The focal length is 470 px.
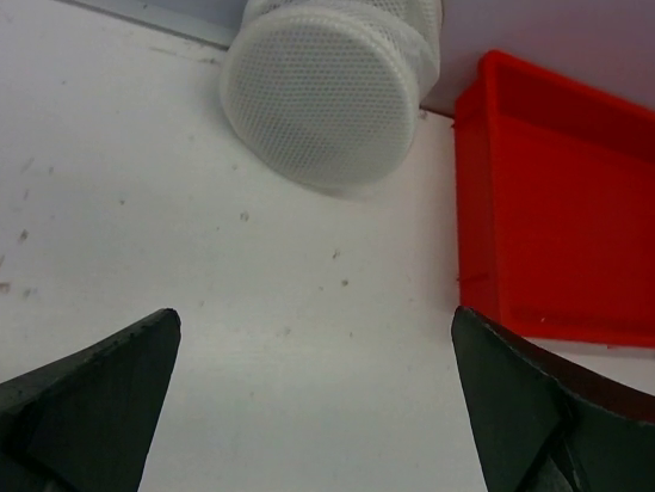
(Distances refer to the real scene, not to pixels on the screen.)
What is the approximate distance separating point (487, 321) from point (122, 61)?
0.397 metres

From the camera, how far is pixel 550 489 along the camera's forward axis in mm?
83

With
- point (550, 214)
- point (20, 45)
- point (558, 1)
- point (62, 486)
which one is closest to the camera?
point (62, 486)

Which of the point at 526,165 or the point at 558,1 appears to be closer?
the point at 558,1

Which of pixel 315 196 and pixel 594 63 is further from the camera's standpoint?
pixel 594 63

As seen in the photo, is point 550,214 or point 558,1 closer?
point 558,1

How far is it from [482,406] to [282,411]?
0.286m

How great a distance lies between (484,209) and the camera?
440 mm

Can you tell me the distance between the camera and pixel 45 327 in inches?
13.19

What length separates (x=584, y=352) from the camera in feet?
1.707

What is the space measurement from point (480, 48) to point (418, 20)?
0.349ft

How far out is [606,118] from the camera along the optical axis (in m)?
0.548

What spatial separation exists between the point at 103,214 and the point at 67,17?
0.177m

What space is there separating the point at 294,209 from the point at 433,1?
0.218m

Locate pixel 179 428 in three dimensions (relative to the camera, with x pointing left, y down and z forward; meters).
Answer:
(0.110, 0.135, 0.350)

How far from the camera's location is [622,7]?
410mm

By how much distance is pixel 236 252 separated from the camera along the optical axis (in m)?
0.400

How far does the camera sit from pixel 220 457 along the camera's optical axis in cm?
35.5

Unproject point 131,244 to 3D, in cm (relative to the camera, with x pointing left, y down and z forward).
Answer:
(15.3, -0.1, 37.0)

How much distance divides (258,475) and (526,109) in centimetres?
47.3

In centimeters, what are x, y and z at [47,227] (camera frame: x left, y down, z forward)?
(20.8, -1.4, 35.2)

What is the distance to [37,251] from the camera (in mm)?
345

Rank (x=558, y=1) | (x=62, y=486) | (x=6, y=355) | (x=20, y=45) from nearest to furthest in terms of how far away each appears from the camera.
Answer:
(x=62, y=486) < (x=6, y=355) < (x=20, y=45) < (x=558, y=1)
